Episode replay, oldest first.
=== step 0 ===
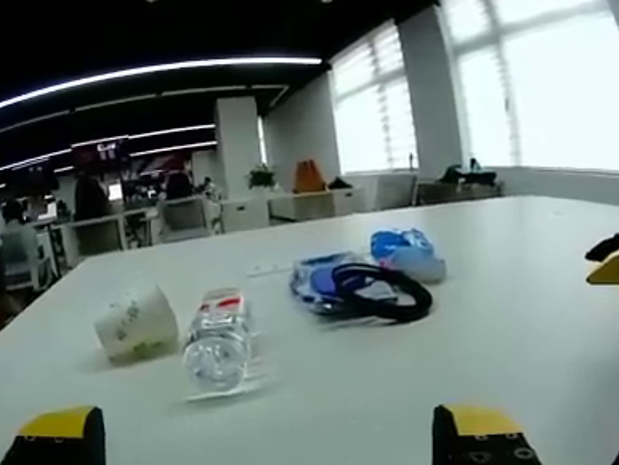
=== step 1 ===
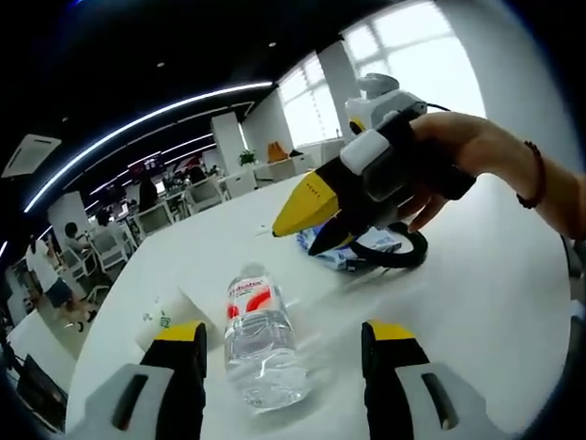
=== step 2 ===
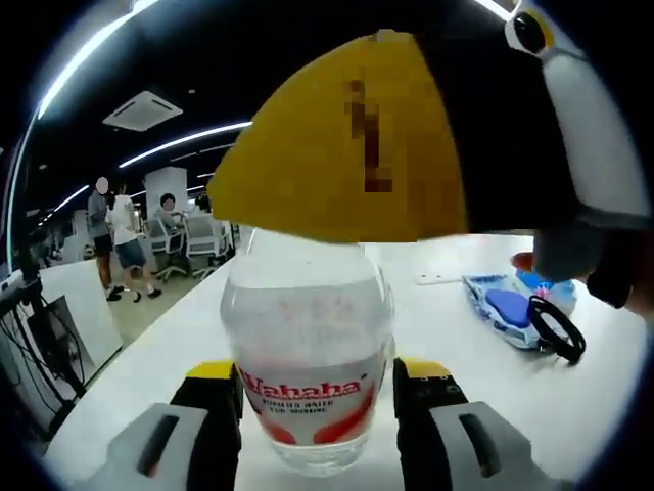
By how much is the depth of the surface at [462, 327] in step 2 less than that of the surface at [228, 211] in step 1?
0.537 metres.

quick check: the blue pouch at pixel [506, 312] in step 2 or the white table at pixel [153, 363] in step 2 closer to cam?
The white table.

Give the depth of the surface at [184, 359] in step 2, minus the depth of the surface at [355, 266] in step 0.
-0.280 metres.

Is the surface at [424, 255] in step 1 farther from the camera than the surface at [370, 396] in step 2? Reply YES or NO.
YES.

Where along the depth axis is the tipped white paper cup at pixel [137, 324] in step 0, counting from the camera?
Approximately 0.307 metres.

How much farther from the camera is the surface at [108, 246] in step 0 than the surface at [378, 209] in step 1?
2.234 metres.

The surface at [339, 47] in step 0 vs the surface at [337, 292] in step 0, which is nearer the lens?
The surface at [337, 292] in step 0.

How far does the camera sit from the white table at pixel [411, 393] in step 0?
Approximately 0.237 metres.

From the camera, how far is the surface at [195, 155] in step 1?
Approximately 5.218 metres.

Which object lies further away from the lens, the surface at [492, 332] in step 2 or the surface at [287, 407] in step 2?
The surface at [492, 332] in step 2.

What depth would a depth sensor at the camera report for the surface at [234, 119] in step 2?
Approximately 3.399 metres.

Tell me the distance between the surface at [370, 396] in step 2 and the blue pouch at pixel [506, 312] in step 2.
Approximately 0.268 metres.

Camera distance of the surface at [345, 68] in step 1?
Approximately 2.636 metres.

